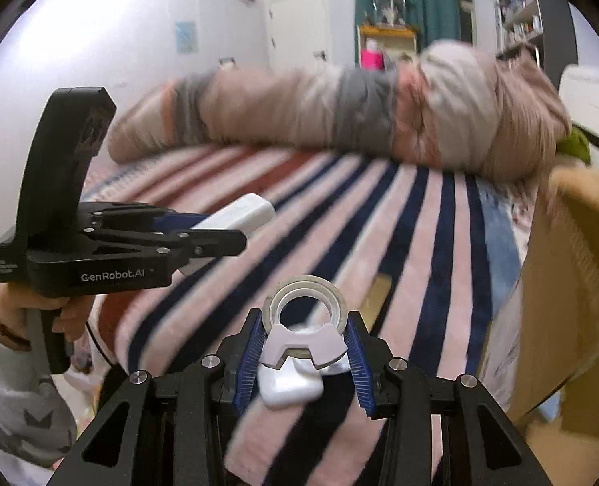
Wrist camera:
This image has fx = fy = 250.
- distance from camera to the spot at pixel 273,171 in cm?
- 54.5 cm.
- The spot at pixel 414,138 from the spot at pixel 319,228, distance in cm?
- 37.1 cm.
- Figure out whether the spot at pixel 143,182 or the spot at pixel 319,228 is nearer the camera.
- The spot at pixel 319,228.
- Please compute the straight-line distance between the spot at pixel 138,311 and the spot at pixel 143,182. (Unit: cm)
- 47.8 cm.
